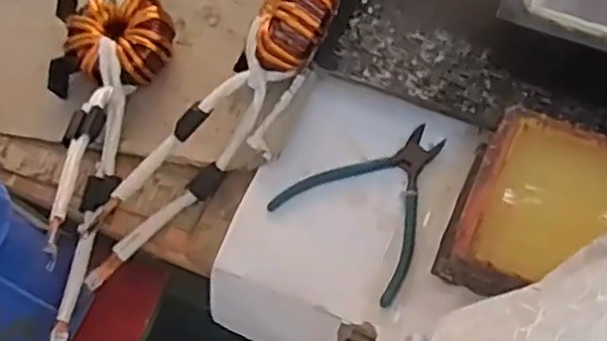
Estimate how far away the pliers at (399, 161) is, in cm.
57.1
